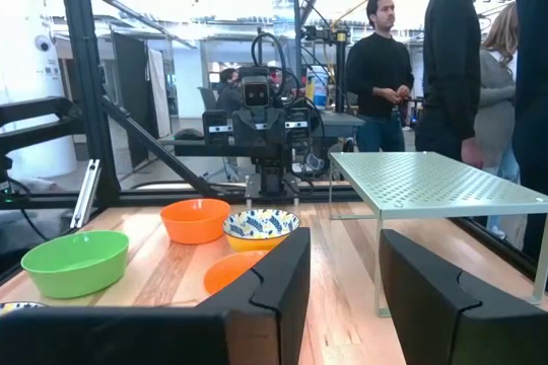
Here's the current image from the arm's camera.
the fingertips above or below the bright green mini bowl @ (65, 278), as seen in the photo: above
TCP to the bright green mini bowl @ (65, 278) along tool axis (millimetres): 229
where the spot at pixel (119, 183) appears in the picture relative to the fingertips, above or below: above
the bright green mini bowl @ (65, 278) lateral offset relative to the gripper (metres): 0.314 left
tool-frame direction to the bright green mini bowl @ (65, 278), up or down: down
